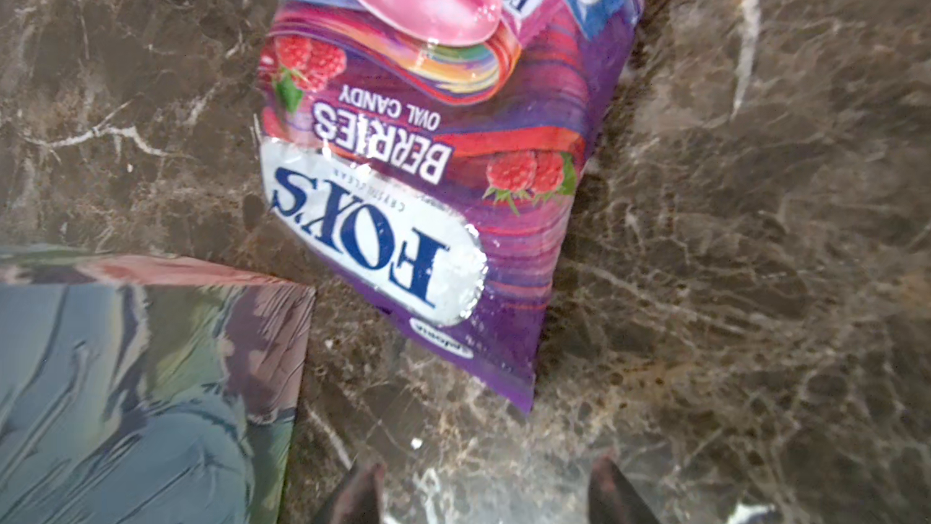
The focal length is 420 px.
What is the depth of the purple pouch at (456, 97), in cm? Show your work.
Physical size ≈ 10.7 cm
Edges: (269, 31), (593, 146)
Size in pixels = √((593 - 269)² + (146 - 31)²) = 344 px
Depth = focal length × physical size / size in pixels = 420 × 10.7 / 344 = 13.1 cm
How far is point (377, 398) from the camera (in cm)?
16.4
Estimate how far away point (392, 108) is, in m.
0.123
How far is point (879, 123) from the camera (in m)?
0.107
